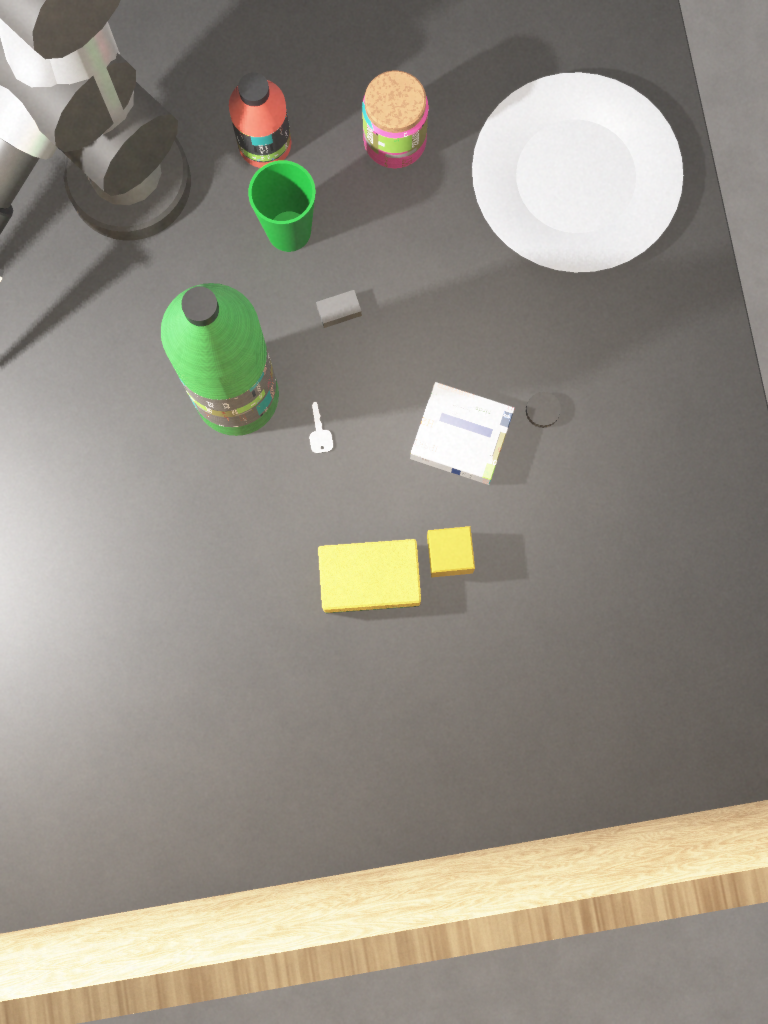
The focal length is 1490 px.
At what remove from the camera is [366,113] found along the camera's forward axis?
1509 millimetres

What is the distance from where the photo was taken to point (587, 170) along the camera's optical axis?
1.59 metres

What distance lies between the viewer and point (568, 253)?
1.57 meters

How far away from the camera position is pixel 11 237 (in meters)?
1.58

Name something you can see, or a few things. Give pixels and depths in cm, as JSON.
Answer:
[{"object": "box", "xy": [462, 433], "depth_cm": 151.7}, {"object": "cube", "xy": [450, 551], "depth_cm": 148.3}]

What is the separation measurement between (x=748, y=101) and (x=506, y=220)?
115.8 centimetres

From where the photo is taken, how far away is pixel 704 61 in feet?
8.38

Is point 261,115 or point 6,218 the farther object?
point 261,115

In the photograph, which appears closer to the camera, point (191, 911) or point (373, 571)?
point (191, 911)

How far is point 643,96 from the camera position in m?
1.59

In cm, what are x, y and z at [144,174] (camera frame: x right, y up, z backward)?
(-23.5, 33.2, -146.5)

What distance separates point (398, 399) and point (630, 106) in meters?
0.40

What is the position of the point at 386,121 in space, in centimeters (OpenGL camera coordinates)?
(0.2, 39.1, -149.4)

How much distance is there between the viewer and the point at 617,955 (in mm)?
2309

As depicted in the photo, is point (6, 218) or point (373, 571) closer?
point (6, 218)

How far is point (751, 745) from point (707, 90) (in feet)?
4.70

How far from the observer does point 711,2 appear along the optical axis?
2574mm

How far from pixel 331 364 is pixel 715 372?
401mm
